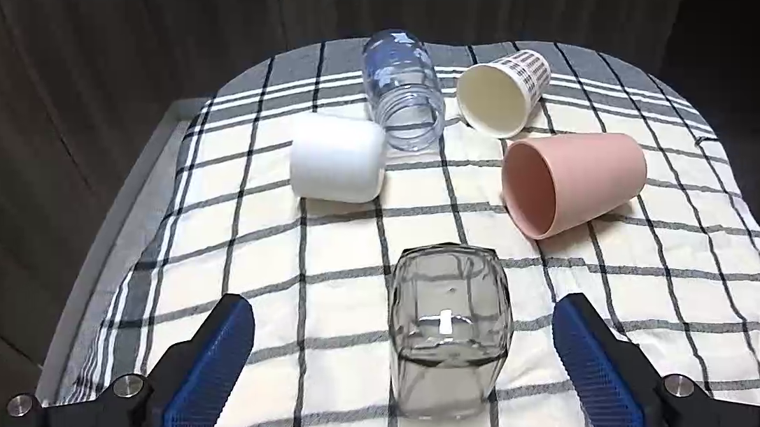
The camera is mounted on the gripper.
Would you need to add to the pink cup located at <557, 180>'s x-coordinate to reach the centre's x?
A. yes
B. no
=> B. no
If this photo were rotated 90 degrees counterclockwise, would the pink cup located at <557, 180> end up below or above the white cup located at <336, 152>?
A. below
B. above
=> B. above
